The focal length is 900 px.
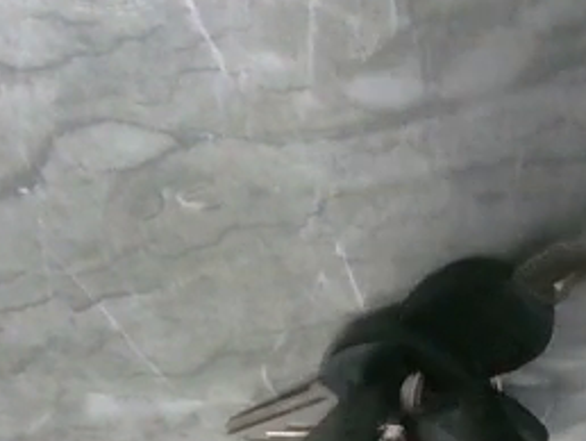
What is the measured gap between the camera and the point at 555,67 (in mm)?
111

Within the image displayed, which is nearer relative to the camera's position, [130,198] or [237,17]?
[237,17]

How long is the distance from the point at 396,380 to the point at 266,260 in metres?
0.028

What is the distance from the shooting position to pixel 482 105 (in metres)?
0.117

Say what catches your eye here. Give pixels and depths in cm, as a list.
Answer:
- key (480, 319): 13.6 cm

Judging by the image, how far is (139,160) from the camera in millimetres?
133

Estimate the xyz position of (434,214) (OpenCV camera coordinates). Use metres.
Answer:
(0.021, -0.001, 0.131)

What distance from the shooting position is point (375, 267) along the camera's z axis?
0.140 metres

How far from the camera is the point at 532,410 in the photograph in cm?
15.9

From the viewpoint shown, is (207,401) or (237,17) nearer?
(237,17)

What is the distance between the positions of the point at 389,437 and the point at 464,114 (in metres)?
0.060

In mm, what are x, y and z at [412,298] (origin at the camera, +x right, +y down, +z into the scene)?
(19, 12, 141)

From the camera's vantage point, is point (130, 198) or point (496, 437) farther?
point (130, 198)

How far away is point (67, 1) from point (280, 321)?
6.1 cm

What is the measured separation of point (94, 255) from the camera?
0.485 feet

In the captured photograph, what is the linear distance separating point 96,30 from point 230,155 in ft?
0.078

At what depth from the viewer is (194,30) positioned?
117 millimetres

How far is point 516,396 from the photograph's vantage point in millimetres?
157
